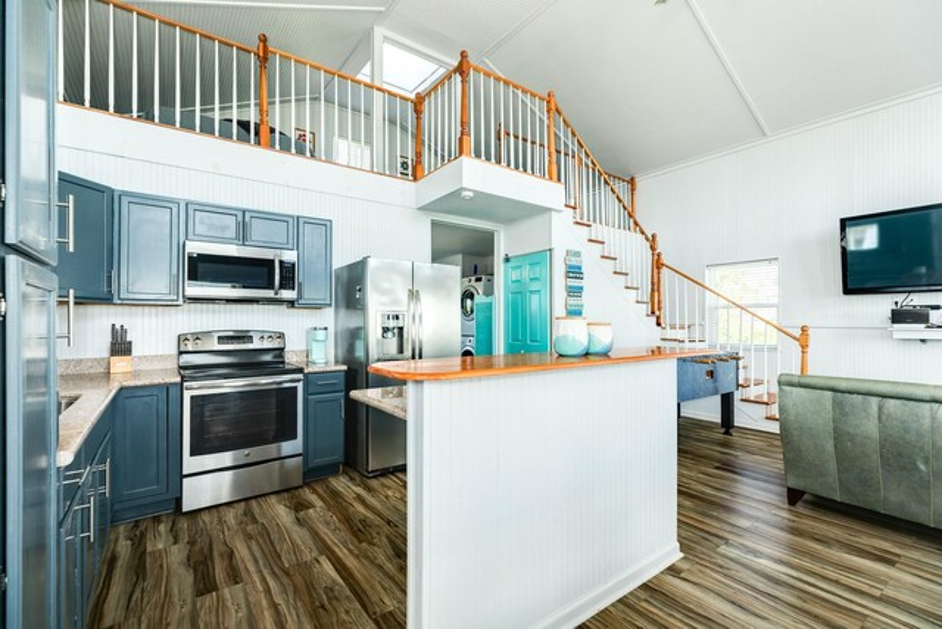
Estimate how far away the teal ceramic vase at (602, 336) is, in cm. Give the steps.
Opposite edges: (600, 322), (600, 355)
Actual span ~ 16.8 cm
Span in pixels = 355 - 322 = 33 px
Focal length ~ 440 px
Depth = focal length * actual span / span in pixels = 440 * 16.8 / 33 = 224.0 cm
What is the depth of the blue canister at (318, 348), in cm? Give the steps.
Opposite edges: (317, 326), (317, 366)
Actual span ~ 35.5 cm
Span in pixels = 366 - 326 = 40 px
Depth = focal length * actual span / span in pixels = 440 * 35.5 / 40 = 390.5 cm
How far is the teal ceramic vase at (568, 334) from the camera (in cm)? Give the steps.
Opposite edges: (570, 316), (570, 357)
Actual span ~ 20.0 cm
Span in pixels = 357 - 316 = 41 px
Depth = focal length * actual span / span in pixels = 440 * 20.0 / 41 = 214.6 cm
